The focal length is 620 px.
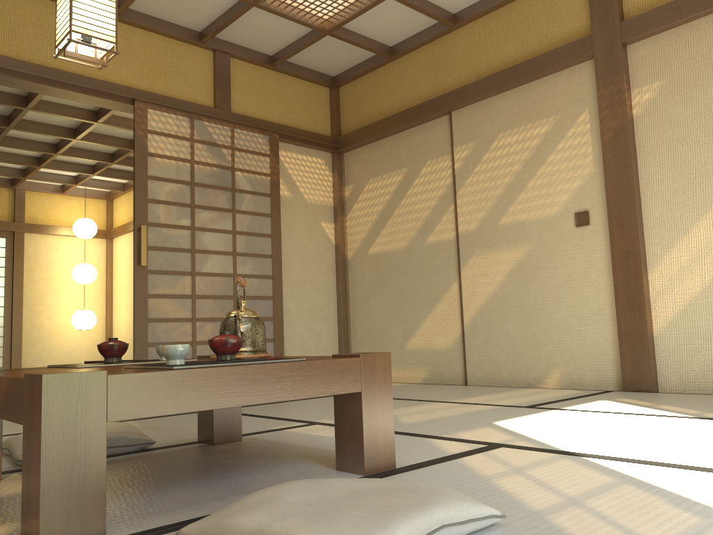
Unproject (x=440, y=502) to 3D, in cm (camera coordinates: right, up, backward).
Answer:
(16, -45, -118)

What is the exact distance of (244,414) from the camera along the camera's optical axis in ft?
11.2

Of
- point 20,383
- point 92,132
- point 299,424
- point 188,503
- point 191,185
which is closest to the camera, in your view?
point 20,383

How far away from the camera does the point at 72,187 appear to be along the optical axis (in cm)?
963

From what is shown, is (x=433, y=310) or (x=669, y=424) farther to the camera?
(x=433, y=310)

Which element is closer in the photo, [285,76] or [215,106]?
[215,106]

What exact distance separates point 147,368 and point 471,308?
11.7 feet

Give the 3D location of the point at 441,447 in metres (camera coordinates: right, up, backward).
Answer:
(0.30, -0.64, -2.19)

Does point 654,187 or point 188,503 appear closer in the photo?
point 188,503

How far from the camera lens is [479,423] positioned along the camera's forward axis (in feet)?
9.00

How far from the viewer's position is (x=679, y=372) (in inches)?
146

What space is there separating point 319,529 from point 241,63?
5.08 m

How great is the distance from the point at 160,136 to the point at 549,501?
165 inches

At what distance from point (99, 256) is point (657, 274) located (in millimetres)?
8966

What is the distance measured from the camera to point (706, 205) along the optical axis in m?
3.63

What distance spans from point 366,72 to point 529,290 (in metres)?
2.69

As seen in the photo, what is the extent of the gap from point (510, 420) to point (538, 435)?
44 centimetres

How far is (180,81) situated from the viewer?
5074 millimetres

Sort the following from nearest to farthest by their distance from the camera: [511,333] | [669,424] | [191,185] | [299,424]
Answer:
[669,424], [299,424], [511,333], [191,185]

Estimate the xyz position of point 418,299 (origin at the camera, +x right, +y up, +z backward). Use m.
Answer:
(0.53, -0.28, -5.31)

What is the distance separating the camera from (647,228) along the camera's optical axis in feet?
12.7

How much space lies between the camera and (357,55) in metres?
5.71

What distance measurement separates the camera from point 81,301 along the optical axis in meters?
10.1
